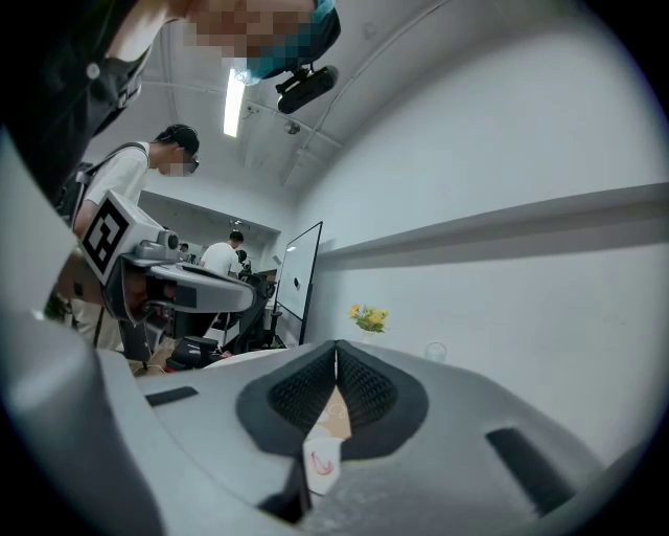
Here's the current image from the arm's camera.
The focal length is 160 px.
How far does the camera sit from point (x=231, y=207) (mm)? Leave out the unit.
2537

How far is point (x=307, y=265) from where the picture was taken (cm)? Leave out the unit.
142.0

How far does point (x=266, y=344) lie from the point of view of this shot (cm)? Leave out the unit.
164.8

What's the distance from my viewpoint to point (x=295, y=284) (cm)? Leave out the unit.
152.6

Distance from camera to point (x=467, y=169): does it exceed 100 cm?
No

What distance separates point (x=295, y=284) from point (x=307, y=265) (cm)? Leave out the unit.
26.1

